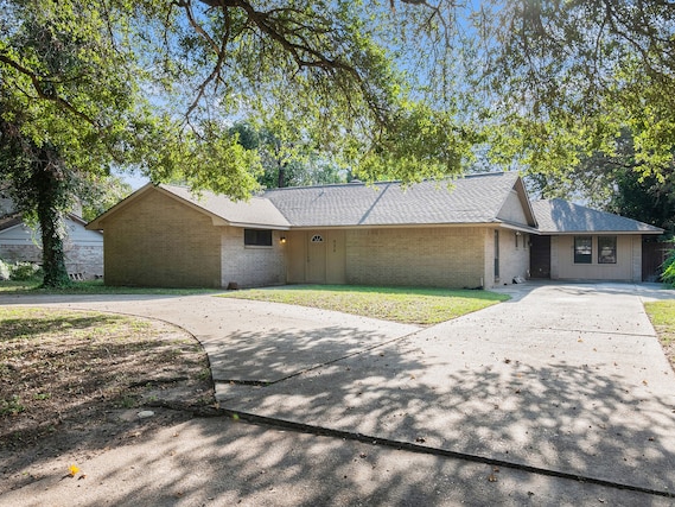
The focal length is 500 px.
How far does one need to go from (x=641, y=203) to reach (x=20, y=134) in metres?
26.0

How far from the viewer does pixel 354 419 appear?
4.22 m

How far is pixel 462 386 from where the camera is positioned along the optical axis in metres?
5.23

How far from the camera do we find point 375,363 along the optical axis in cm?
625

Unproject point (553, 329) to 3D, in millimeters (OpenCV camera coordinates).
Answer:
(3782, 1330, 8840)

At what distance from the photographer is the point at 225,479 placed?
10.6 feet

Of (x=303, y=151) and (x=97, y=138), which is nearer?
(x=97, y=138)

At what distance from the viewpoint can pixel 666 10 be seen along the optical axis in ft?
21.0

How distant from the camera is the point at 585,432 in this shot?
156 inches

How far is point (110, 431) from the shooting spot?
408cm

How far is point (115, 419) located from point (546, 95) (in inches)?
295

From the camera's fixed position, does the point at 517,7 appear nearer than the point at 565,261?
Yes

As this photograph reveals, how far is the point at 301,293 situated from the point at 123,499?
472 inches

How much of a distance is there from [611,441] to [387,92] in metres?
7.35

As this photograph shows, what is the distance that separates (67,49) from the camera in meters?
10.2

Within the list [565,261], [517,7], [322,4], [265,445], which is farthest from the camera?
[565,261]

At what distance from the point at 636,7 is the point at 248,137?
30.3m

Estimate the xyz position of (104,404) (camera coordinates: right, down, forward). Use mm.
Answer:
(-2219, 1437, 4756)

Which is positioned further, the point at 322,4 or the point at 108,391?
the point at 322,4

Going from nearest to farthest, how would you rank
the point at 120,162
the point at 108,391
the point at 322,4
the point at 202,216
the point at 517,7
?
the point at 108,391 < the point at 517,7 < the point at 322,4 < the point at 120,162 < the point at 202,216

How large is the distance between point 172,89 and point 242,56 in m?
1.60

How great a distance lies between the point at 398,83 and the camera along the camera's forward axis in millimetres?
9571

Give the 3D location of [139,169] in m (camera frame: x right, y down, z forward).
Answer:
(-4.29, -1.82, 10.80)
